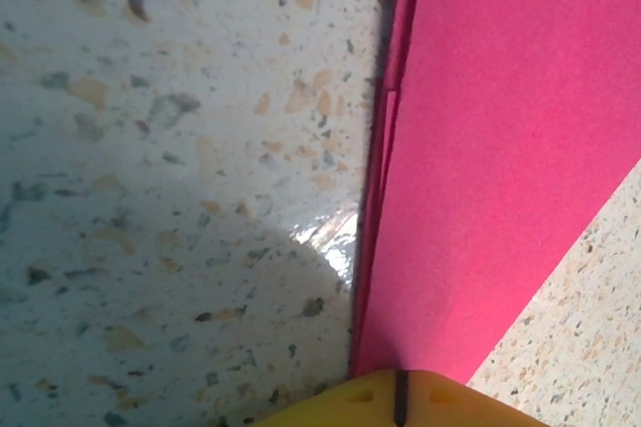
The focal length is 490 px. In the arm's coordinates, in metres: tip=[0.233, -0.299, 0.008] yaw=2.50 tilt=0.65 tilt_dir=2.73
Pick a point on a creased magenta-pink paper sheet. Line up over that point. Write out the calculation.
Creased magenta-pink paper sheet: at (544, 40)
Spot straight below the gripper: (393, 391)
Offset right in the image ≈ 0.032 m
Offset up in the image ≈ 0.065 m
Image right, in the arm's axes = (cos(yaw), sin(yaw)) = (cos(2.50), sin(2.50)) = (-0.801, 0.598)
Image up, in the arm's axes = (-sin(yaw), cos(yaw)) = (-0.598, -0.801)
Move = offset right · image right + offset up · image up = 0.032 · (-0.801, 0.598) + 0.065 · (-0.598, -0.801) = (-0.065, -0.033) m
Target = tip + move = (0.233, -0.299) + (-0.065, -0.033) = (0.168, -0.332) m
Distance to move = √((-0.065)² + (-0.033)²) = 0.073 m
Lined up to begin with (within 0.02 m)? 0.073 ≥ 0.02, so no
